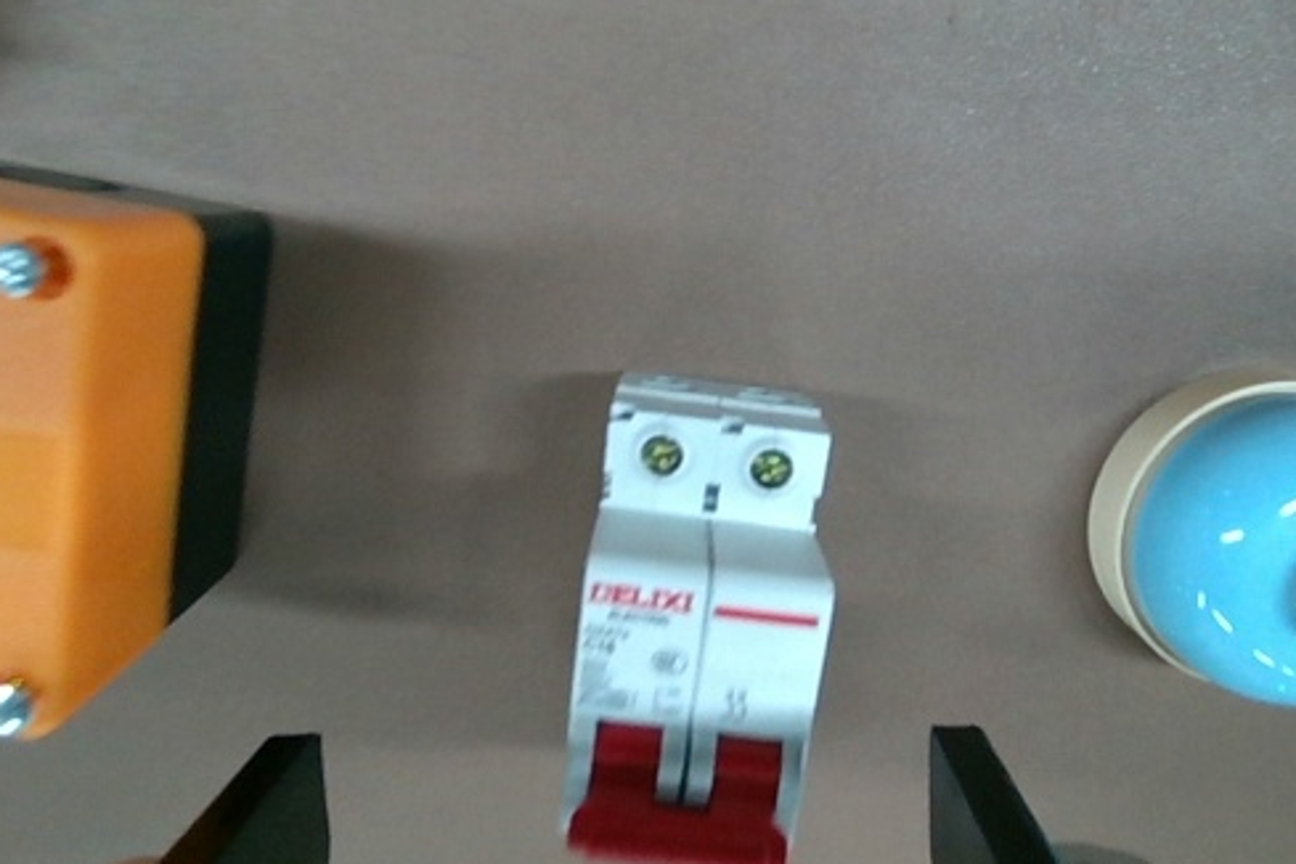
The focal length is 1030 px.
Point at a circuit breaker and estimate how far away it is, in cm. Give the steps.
Pixel: (706, 618)
Endpoints: (578, 611), (828, 643)
Size in pixels = √((828 − 578)² + (643 − 611)²) = 252 px
Actual size ≈ 3.5 cm
Distance from the camera = focal length × actual size ÷ size in pixels = 1030 × 3.5 ÷ 252 = 14.3 cm
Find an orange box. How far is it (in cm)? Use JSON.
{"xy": [27, 438], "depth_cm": 14.0}
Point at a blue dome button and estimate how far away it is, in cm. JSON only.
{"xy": [1284, 547], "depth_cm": 17.3}
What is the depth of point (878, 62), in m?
0.19
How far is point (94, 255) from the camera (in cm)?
13.7
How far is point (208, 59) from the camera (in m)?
0.19
